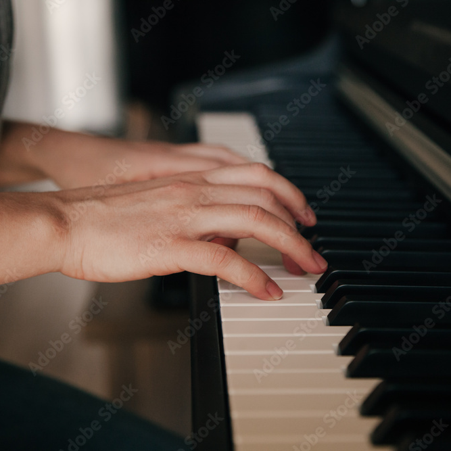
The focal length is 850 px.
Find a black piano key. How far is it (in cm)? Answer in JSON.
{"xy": [433, 339], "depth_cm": 35.3}
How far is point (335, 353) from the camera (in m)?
0.353
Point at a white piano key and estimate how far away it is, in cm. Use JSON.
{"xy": [298, 381], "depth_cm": 33.8}
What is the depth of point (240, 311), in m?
0.382
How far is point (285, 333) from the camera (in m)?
0.366
